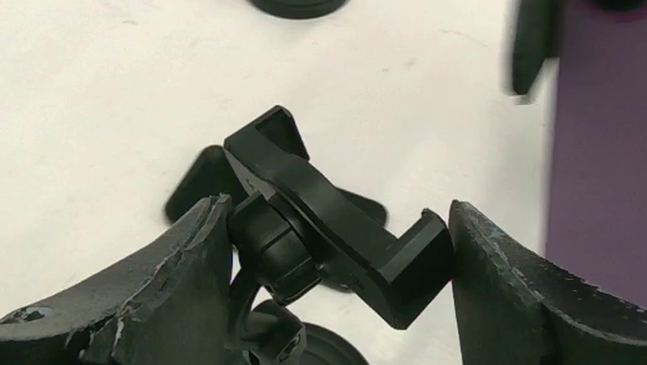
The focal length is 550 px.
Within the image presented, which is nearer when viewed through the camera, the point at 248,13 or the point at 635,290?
the point at 635,290

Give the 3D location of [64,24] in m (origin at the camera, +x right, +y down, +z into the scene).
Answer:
(-0.237, -0.146, 0.500)

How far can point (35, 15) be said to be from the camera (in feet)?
1.663

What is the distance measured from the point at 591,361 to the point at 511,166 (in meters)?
0.383

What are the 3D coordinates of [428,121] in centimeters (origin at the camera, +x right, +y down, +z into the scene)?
(8.7, -5.0, 44.2)

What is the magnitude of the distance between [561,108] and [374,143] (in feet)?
0.953

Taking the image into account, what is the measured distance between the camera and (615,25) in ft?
0.398

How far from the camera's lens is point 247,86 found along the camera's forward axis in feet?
1.509

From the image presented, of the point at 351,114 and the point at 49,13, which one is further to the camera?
the point at 49,13

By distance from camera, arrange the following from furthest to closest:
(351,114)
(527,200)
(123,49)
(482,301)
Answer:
(123,49), (351,114), (527,200), (482,301)

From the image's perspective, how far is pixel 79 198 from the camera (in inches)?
15.51

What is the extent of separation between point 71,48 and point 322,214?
0.428m

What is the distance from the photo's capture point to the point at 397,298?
0.436 feet

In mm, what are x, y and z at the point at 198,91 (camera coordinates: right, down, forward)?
(-104, -76, 455)

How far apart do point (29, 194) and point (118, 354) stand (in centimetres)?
37.7

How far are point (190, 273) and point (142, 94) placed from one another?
1.275 feet

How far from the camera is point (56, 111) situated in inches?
17.32

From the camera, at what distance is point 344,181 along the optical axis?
0.405m

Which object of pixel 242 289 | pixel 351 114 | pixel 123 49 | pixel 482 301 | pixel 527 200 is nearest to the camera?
pixel 482 301

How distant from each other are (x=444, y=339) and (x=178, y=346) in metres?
0.281

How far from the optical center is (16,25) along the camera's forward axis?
1.635 ft

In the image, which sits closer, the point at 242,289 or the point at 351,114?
the point at 242,289

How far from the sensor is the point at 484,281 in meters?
0.100
